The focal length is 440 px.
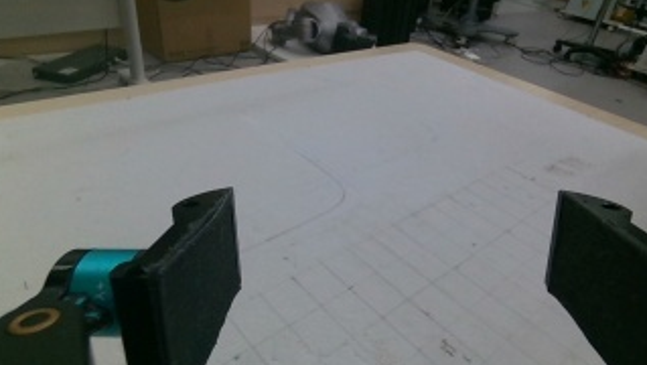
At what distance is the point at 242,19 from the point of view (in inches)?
98.68

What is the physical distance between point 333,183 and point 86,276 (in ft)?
0.79

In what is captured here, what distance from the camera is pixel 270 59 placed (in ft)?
8.26

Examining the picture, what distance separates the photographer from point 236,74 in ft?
1.70

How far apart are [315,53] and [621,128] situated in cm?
221.7

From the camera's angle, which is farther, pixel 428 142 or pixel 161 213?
pixel 428 142

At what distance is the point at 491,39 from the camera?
3.40 m

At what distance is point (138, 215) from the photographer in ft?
0.87

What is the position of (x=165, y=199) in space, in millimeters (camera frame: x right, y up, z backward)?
(-98, -11, -281)

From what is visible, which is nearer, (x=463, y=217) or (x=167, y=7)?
(x=463, y=217)

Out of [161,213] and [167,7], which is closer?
[161,213]

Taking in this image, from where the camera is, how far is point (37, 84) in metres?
1.99

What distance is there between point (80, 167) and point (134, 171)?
3.5cm

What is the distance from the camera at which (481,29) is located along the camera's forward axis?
3272mm

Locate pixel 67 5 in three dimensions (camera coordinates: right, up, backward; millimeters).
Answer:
(-939, 653, -1692)

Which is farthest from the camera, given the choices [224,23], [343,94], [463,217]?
[224,23]

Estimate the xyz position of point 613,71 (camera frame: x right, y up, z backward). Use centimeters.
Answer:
(209.0, 79.9, -305.2)

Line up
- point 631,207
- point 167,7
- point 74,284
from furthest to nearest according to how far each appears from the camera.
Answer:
point 167,7
point 631,207
point 74,284

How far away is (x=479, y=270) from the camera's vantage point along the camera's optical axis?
0.811 feet

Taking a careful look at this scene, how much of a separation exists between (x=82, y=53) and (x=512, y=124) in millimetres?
2317

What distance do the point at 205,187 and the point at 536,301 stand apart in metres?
0.21

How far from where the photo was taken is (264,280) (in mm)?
229

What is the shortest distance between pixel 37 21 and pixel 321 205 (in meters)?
1.81
